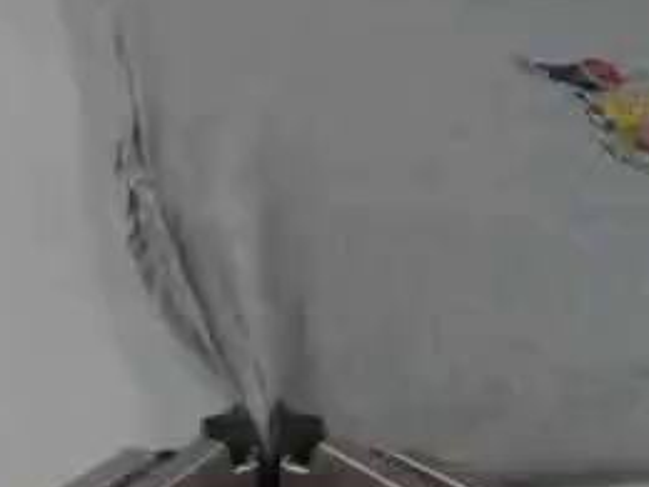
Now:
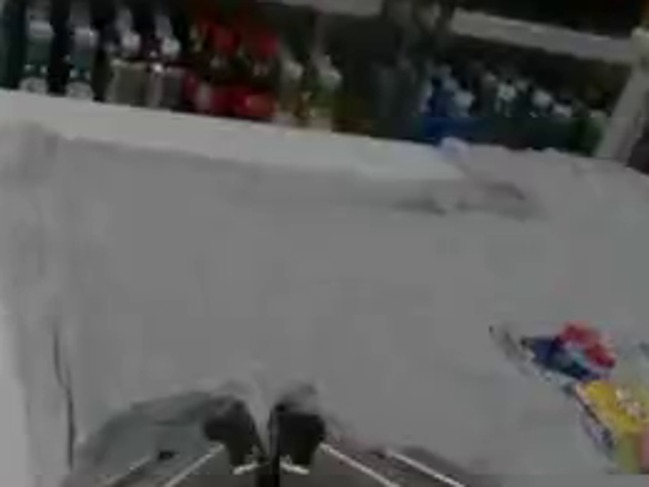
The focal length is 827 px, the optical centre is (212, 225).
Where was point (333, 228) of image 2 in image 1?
[368, 17]
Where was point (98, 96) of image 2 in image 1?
out of view
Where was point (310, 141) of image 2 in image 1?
out of view
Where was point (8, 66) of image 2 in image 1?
out of view
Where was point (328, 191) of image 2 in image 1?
out of view
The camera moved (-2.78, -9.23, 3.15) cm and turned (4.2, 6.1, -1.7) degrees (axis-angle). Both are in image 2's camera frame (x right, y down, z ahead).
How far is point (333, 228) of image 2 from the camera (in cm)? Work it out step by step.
In image 1: (368, 17)
Lens distortion: small
With the camera's turn undone = (368, 17) rotated by (-4.2, -6.1, 1.7) degrees = (282, 86)
Disparity in y = 86 - 228 = -142 px
Pixels from centre = 86 - 225 = -139 px
Depth = (focal length × move down - pixels from centre × move ahead) / disparity = (827 × (-9.23) - (-139) × 3.15) / (-142) = (-7633.21 - (-437.85)) / (-142) = -7195.36 / (-142) = 50.7 cm
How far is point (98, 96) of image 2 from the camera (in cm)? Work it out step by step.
In image 1: out of view, so can't triangulate
Estimated depth ≈ 140.7 cm
